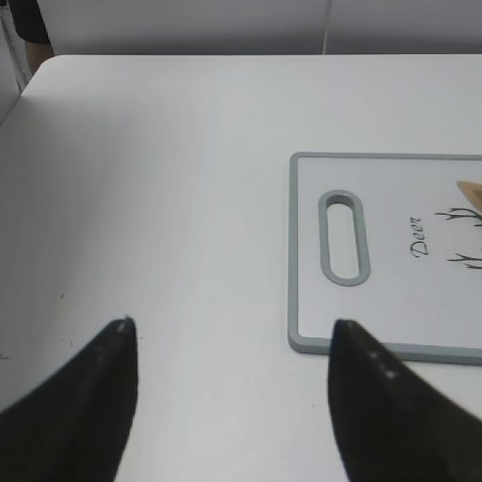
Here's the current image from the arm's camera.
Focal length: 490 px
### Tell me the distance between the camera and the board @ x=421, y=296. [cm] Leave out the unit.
39.9

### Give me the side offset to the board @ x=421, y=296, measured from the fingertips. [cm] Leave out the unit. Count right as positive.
+15.6

